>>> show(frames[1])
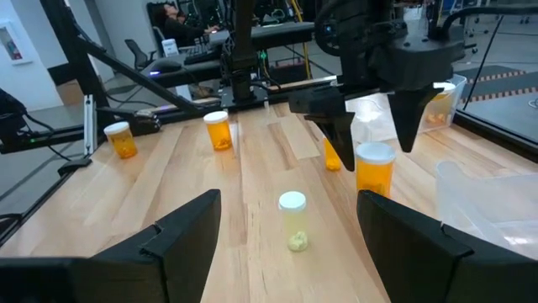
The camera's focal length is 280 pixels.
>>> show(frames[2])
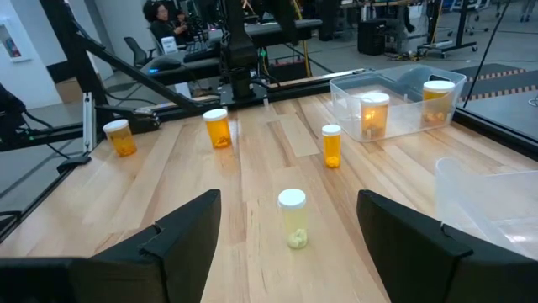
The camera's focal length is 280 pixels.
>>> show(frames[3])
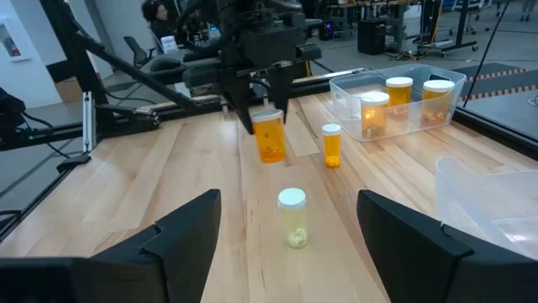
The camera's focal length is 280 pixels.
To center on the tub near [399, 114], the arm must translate right.
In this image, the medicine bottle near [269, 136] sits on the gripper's left.
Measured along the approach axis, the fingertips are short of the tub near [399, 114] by 0.35 m.
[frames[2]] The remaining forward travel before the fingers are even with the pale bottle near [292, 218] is 0.14 m.
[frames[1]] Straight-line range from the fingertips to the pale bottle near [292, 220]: 0.17 m.
